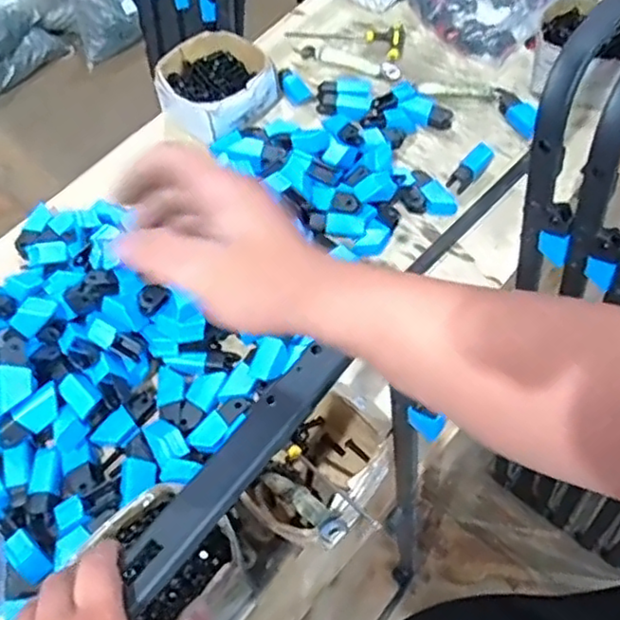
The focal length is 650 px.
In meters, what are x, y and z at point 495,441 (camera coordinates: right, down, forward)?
(0.110, 0.078, 0.385)

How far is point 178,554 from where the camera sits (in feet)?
1.37

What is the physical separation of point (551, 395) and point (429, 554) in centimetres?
114.6

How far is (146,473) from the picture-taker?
2.358 ft

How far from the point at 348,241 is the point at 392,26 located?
46.7 cm

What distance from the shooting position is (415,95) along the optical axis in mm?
1017

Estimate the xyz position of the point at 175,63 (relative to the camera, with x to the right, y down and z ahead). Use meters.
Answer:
(-0.212, -0.388, 1.025)

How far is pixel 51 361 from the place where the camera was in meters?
0.76

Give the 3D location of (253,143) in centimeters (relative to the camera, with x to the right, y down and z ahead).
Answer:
(-8.2, -24.1, 94.1)

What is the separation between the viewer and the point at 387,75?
106.9 centimetres

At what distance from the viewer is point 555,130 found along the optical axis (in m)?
0.69

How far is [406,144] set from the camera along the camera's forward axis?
999 mm

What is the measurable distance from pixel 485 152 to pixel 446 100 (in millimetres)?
130

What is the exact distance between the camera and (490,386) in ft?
1.16

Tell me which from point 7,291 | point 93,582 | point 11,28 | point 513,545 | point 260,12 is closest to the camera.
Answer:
point 93,582

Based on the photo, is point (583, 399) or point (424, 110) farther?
point (424, 110)

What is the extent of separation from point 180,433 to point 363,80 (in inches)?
25.82

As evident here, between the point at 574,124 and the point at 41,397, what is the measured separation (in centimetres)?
86.7

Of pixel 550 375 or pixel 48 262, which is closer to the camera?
pixel 550 375

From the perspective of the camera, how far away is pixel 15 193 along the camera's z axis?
2018 mm

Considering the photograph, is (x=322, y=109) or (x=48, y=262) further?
(x=322, y=109)

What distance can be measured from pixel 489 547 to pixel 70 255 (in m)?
1.04

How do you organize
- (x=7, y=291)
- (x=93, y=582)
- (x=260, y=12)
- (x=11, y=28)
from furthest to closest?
(x=11, y=28)
(x=260, y=12)
(x=7, y=291)
(x=93, y=582)
